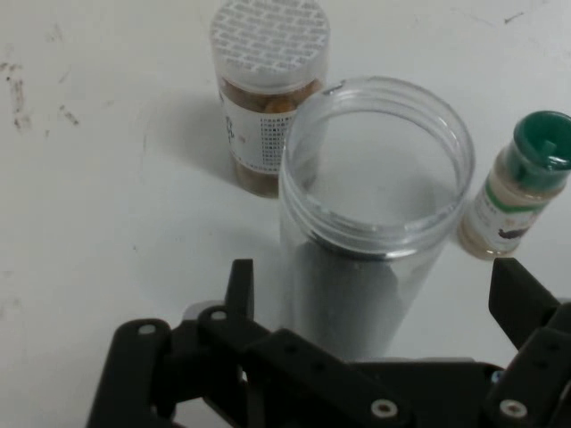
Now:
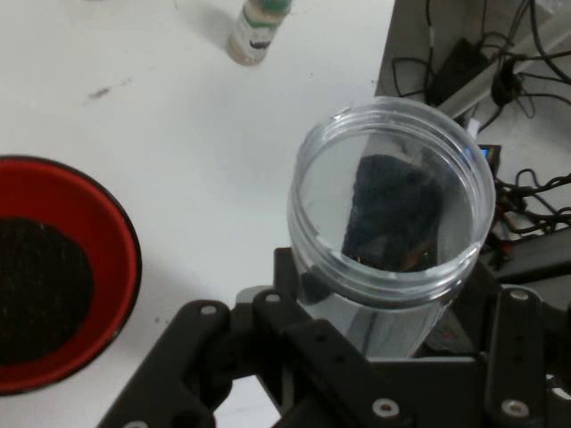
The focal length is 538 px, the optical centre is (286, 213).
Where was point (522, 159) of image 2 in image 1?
out of view
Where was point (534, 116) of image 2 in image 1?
out of view
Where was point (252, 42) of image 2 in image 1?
[502, 231]
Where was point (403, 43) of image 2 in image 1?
out of view
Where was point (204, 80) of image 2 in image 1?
[431, 288]
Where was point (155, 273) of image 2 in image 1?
out of view
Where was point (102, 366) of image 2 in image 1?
out of view
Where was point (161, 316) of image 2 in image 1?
out of view
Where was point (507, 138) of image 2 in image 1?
out of view
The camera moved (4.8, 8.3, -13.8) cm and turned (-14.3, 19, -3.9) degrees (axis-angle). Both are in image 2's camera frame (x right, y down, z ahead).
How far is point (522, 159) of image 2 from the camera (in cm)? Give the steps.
In image 1: out of view, so can't triangulate
Estimated depth ≈ 134.9 cm
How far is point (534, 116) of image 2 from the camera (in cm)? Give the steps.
In image 1: out of view, so can't triangulate
Estimated depth ≈ 139.6 cm
